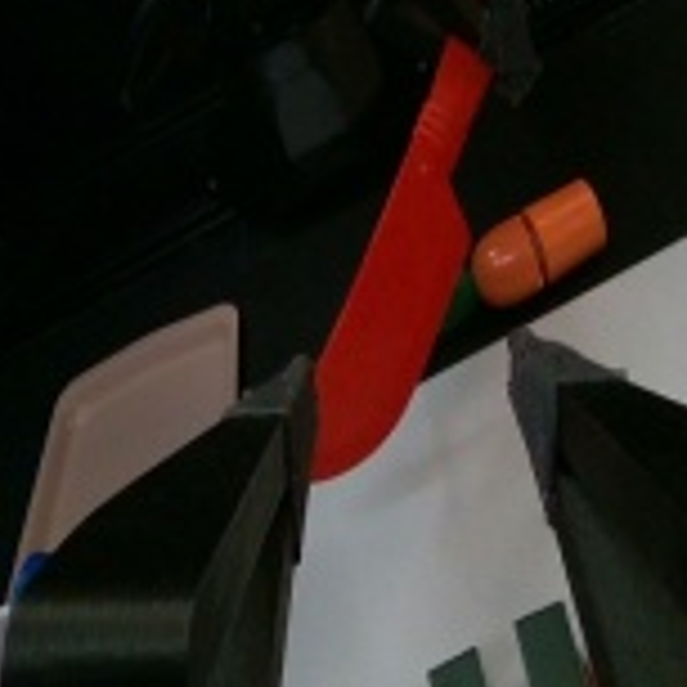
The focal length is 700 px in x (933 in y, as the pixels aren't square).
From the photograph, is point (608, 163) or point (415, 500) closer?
point (415, 500)

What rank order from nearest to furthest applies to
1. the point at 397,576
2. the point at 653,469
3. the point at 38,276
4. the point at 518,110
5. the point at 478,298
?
the point at 653,469, the point at 397,576, the point at 478,298, the point at 518,110, the point at 38,276

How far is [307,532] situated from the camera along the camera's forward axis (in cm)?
34.9

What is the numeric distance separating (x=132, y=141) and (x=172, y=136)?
40 mm

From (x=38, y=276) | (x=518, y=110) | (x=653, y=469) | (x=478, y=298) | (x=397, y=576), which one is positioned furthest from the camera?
(x=38, y=276)

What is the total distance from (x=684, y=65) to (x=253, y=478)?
16.93 inches

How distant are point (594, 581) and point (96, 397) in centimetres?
42.1

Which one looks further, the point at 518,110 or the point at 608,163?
the point at 518,110

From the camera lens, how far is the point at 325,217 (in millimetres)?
492

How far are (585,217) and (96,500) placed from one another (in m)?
0.305

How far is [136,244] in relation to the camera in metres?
0.564

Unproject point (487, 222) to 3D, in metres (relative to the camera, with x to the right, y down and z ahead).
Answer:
(0.089, -0.056, 0.421)

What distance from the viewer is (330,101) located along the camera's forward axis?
471mm

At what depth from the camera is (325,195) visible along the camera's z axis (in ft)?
1.598

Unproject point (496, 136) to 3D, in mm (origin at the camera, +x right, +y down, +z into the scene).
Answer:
(105, -107, 463)

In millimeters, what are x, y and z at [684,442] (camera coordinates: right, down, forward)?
(46, 10, 91)

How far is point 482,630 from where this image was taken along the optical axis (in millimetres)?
286

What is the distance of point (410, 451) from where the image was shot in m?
0.348

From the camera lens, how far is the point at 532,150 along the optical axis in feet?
1.445

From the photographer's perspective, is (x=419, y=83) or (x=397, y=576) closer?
(x=397, y=576)

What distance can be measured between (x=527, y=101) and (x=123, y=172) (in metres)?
0.378

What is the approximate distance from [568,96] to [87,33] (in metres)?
0.416

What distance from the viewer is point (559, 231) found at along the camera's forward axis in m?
0.340
